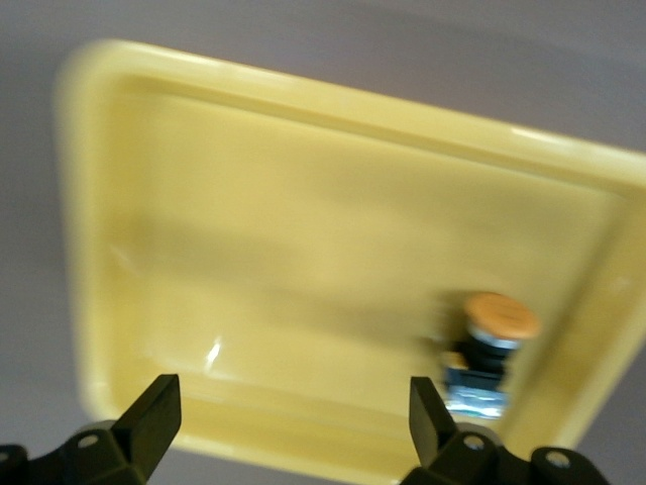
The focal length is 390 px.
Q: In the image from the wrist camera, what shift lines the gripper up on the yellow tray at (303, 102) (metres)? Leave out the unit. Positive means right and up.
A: (0.001, 0.124)
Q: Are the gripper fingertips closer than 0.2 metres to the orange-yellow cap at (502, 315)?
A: Yes
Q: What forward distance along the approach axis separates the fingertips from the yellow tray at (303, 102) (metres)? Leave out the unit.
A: 0.036
